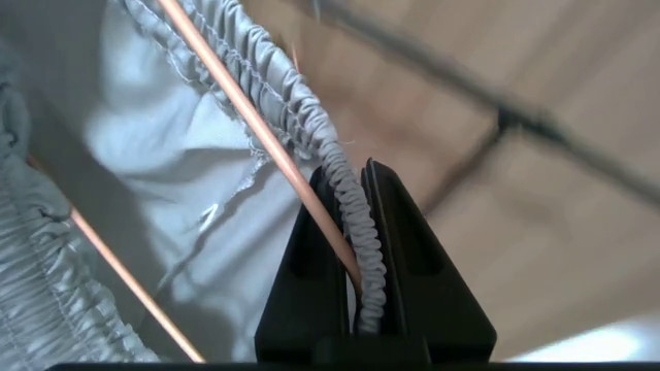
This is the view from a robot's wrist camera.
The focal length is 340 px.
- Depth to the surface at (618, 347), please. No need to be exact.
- about 98 cm
